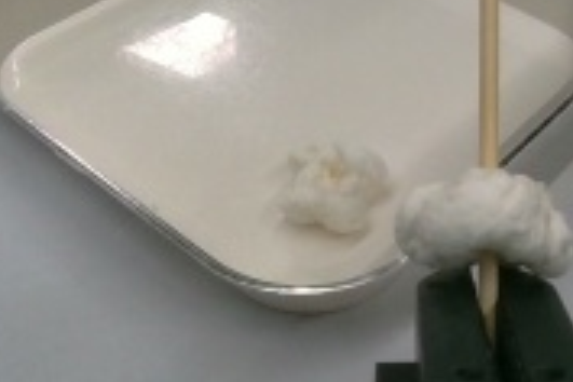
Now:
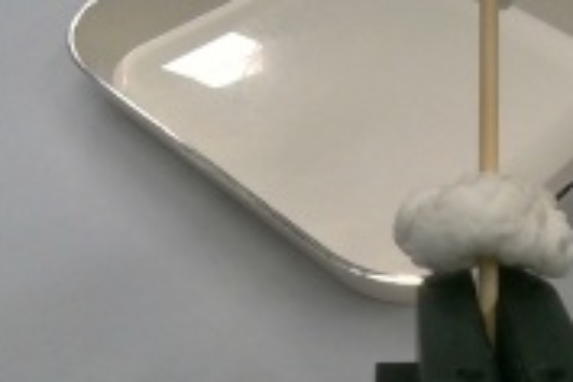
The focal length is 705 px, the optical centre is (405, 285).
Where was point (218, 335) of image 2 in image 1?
[107, 361]
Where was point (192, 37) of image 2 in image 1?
[89, 27]
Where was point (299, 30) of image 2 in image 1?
[208, 13]
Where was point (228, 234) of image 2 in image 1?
[122, 246]
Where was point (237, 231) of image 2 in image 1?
[133, 242]
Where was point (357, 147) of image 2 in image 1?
[269, 140]
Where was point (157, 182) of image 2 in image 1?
[45, 192]
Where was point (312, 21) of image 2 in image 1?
[223, 1]
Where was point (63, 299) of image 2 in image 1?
out of view
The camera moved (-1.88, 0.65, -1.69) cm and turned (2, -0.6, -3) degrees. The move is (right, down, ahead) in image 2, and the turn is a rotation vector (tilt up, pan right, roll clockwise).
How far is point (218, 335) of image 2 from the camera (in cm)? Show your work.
Same point in image 1: (107, 361)
Lens distortion: small
Corrected for the turn = (107, 361) rotated by (-2, 0.6, 3) degrees = (110, 370)
Parallax in x = 110 - 218 = -108 px
Pixels from centre = 110 - 405 = -295 px
Depth = (focal length · move right - pixels from centre · move ahead) / parallax = (705 · (-1.88) - (-295) · (-1.69)) / (-108) = (-1325.4 - 498.55) / (-108) = -1823.95 / (-108) = 16.9 cm
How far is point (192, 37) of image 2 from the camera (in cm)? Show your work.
Same point in image 1: (89, 27)
Lens distortion: small
Corrected for the turn = (89, 27) rotated by (-2, 0.6, 3) degrees = (115, 40)
Parallax in x = 115 - 192 = -77 px
Pixels from centre = 115 - 405 = -290 px
Depth = (focal length · move right - pixels from centre · move ahead) / parallax = (705 · (-1.88) - (-290) · (-1.69)) / (-77) = (-1325.4 - 490.1) / (-77) = -1815.5 / (-77) = 23.6 cm
